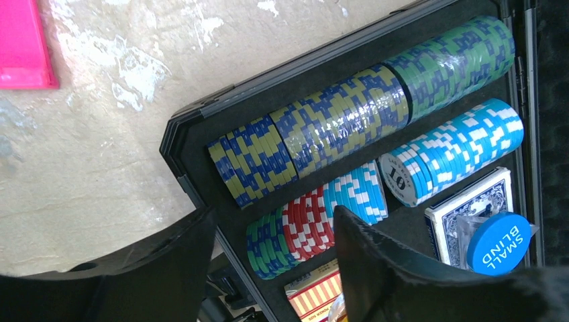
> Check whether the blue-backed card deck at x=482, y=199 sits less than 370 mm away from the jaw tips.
yep
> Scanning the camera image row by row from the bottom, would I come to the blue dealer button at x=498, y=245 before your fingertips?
yep
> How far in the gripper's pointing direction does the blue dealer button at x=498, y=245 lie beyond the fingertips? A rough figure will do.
6 mm
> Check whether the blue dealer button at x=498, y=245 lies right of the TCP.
yep
